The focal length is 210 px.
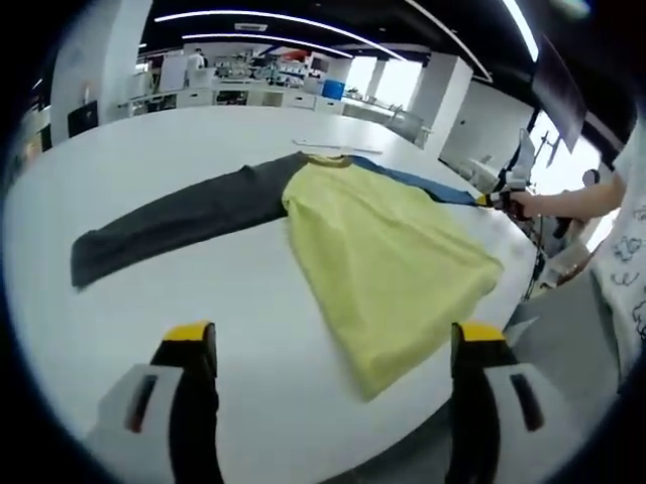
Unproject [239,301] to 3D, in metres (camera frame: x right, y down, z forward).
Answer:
(-0.082, 0.059, 0.169)

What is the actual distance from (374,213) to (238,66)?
649.9 cm

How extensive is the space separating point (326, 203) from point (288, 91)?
2430mm

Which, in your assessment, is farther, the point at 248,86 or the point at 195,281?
the point at 248,86

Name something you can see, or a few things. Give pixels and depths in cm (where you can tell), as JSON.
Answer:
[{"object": "blue sleeve", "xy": [424, 184], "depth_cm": 53.4}, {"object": "white table", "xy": [151, 151]}, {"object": "dark grey sleeve", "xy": [172, 223], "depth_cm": 20.6}]

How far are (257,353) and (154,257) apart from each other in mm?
150

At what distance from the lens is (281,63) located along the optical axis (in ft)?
15.01

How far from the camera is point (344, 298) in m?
0.20

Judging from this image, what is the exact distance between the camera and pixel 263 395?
0.12 meters

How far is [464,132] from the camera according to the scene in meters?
4.01

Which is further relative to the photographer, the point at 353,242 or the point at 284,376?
the point at 353,242

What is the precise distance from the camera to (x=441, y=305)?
221 millimetres

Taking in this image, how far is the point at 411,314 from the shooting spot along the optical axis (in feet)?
0.66

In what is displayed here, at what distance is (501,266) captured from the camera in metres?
0.33

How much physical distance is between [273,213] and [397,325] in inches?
7.91

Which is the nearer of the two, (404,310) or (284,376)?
(284,376)

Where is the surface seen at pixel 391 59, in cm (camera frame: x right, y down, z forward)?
(183.9, -545.3, 471.8)

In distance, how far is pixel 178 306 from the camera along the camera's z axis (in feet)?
0.47
